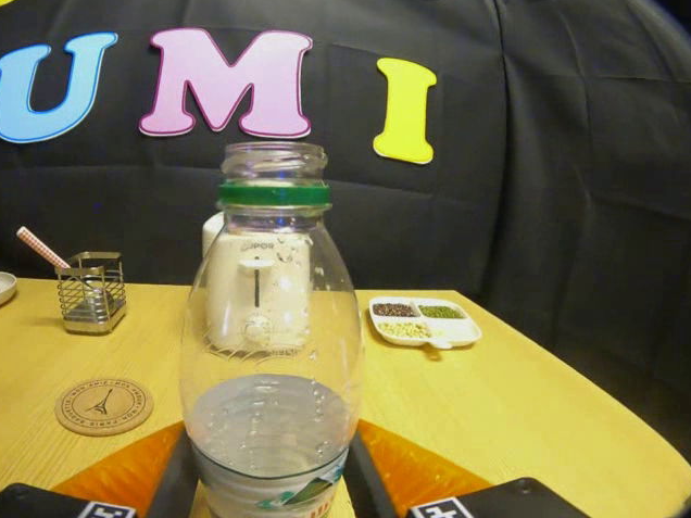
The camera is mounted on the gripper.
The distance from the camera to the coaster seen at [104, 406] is 22 centimetres.
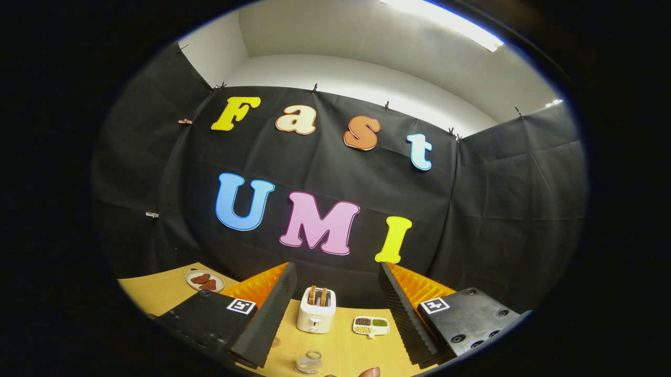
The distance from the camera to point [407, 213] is 83 centimetres.
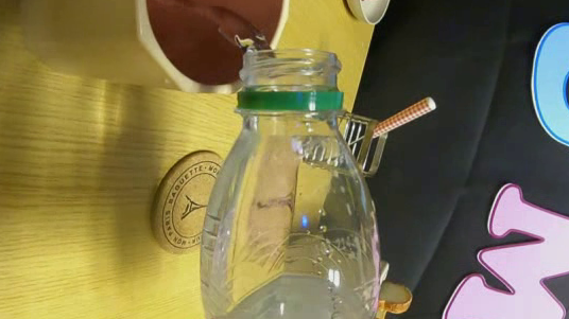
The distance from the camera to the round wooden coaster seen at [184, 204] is 24 centimetres.
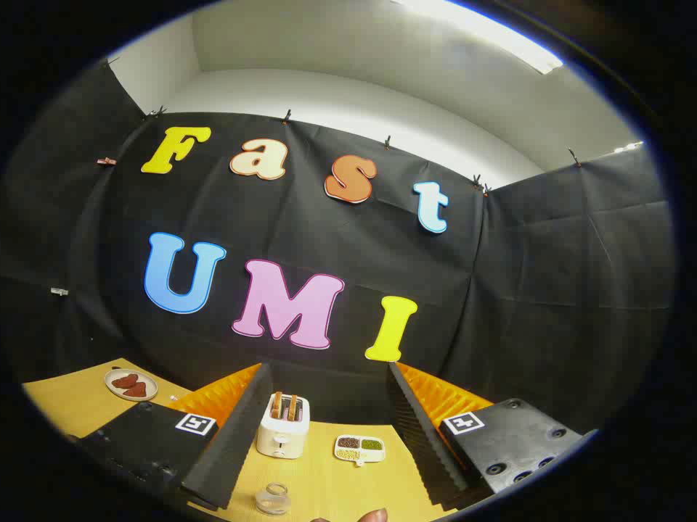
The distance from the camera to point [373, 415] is 74 centimetres.
